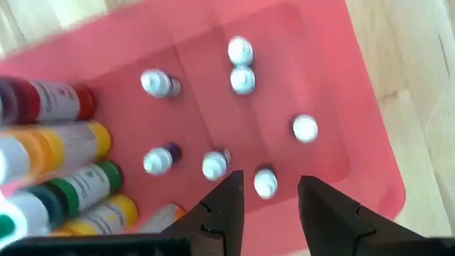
The sideways direction that takes the gripper away from the white cap located at (13, 160) is right.
The way the white cap located at (13, 160) must go, vertically in the frame, to land at the bottle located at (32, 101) is up.
The correct sideways move for the gripper to avoid the bottle is to the right.
